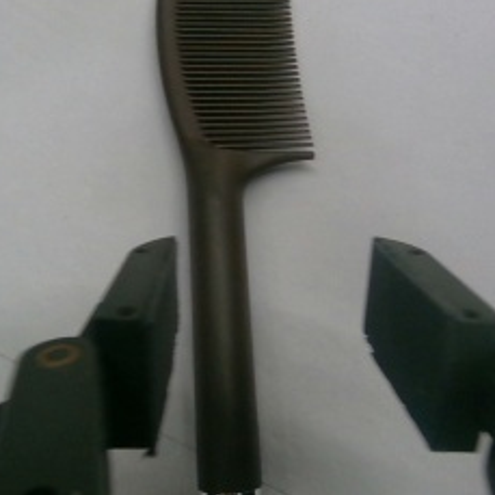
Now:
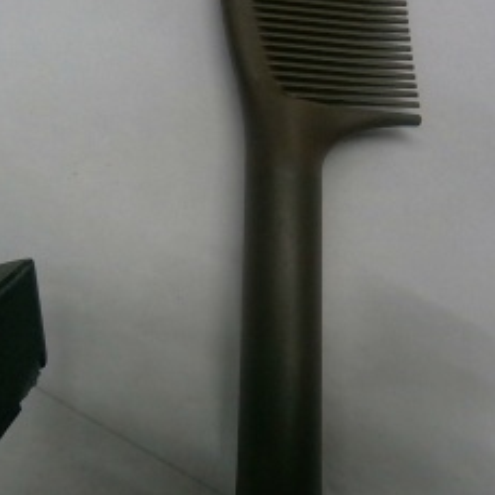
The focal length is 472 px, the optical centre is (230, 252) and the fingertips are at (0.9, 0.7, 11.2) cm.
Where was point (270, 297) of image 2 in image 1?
[208, 289]
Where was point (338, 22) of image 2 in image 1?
[247, 91]
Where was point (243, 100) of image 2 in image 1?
[182, 153]
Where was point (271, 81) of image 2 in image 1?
[201, 138]
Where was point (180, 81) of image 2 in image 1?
[137, 143]
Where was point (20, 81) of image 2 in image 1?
[21, 153]
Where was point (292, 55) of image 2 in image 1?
[215, 117]
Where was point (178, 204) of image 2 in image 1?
[142, 232]
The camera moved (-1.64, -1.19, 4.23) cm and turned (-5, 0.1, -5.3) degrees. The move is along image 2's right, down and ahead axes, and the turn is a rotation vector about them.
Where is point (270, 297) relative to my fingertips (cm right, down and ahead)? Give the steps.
Match in image 1: (208, 289)
Lens distortion: small
Corrected for the turn = (208, 289) rotated by (5, -0.1, 5.3) degrees = (206, 246)
Parallax in x = 206 − 270 = -64 px
Pixels from centre = 206 − 230 = -24 px
Depth = (focal length × move right − pixels from centre × move ahead) / parallax = (472 × (-1.64) − (-24) × 4.23) / (-64) = (-774.08 − (-101.52)) / (-64) = -672.56 / (-64) = 10.5 cm
Right of the camera = (x − centre x) × depth / focal length = (270 − 230) × 10.5 / 472 = 0.9 cm
Down from the camera = (y − centre y) × depth / focal length = (297 − 252) × 10.5 / 472 = 1.0 cm
From the fingertips = (right, down, depth) − fingertips = (0.9, 1.0, 10.5) − (0.9, 0.7, 11.2) = (0.0, 0.3, -0.7) cm
Between the fingers? yes
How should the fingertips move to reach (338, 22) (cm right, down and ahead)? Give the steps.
Match in image 1: (247, 91)
Lens distortion: small
Corrected for the turn = (247, 91) rotated by (5, -0.1, 5.3) degrees = (264, 46)
Parallax in x = 264 − 338 = -74 px
Pixels from centre = 264 − 230 = 34 px
Depth = (focal length × move right − pixels from centre × move ahead) / parallax = (472 × (-1.64) − 34 × 4.23) / (-74) = (-774.08 − 143.82) / (-74) = -917.9 / (-74) = 12.4 cm
Right of the camera = (x − centre x) × depth / focal length = (338 − 230) × 12.4 / 472 = 2.8 cm
Down from the camera = (y − centre y) × depth / focal length = (22 − 252) × 12.4 / 472 = -6.0 cm
From the fingertips = (right, down, depth) − fingertips = (2.8, -6.0, 12.4) − (0.9, 0.7, 11.2) = (1.9, -6.7, 1.2) cm
Between the fingers? no
